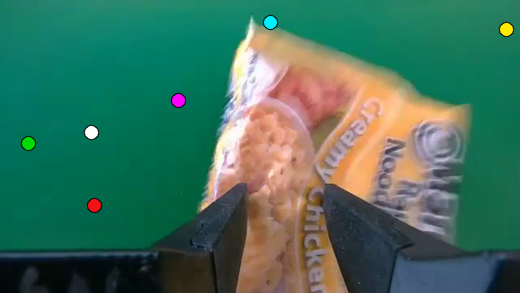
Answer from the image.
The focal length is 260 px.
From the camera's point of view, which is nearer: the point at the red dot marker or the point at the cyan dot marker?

the point at the red dot marker

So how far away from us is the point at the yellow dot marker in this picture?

0.181 m

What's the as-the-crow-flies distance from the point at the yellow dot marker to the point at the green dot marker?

0.306 m

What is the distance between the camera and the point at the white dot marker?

0.141 m

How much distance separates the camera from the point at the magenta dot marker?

0.148 m

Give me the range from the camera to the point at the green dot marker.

0.137 m

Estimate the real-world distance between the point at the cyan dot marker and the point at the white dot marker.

0.121 m

